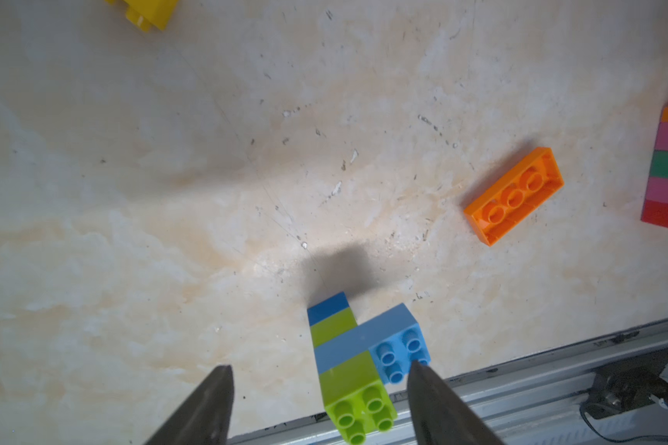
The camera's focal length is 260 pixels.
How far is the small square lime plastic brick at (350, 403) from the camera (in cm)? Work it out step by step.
Physical span ≈ 3.1 cm
Edges: (328, 415), (384, 387)
Span in pixels = √((384 − 328)² + (415 − 387)²) = 63 px
Distance from the camera = focal length × physical span ÷ span in pixels = 260 × 3.1 ÷ 63 = 12.8 cm
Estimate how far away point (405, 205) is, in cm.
18.0
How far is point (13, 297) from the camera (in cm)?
16.2
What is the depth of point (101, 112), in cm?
13.8
